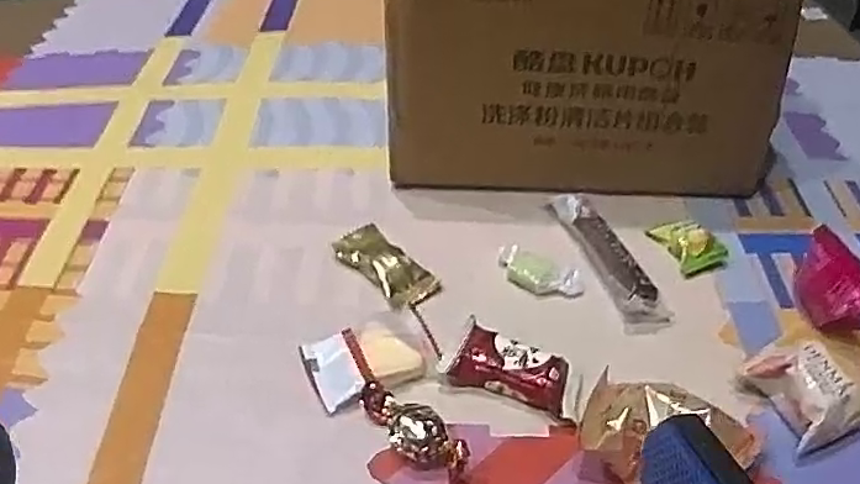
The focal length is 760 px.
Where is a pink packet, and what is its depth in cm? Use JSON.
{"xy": [839, 292], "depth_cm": 31.4}
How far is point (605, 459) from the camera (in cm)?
27.0
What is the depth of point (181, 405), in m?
0.338
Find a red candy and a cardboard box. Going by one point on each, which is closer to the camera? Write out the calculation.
Red candy: at (496, 364), depth ≈ 32.2 cm
Cardboard box: at (606, 41), depth ≈ 37.3 cm
Depths: 32.2 < 37.3
Answer: red candy
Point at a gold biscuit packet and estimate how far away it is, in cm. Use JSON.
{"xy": [613, 425], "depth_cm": 27.2}
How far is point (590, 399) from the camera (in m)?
0.296
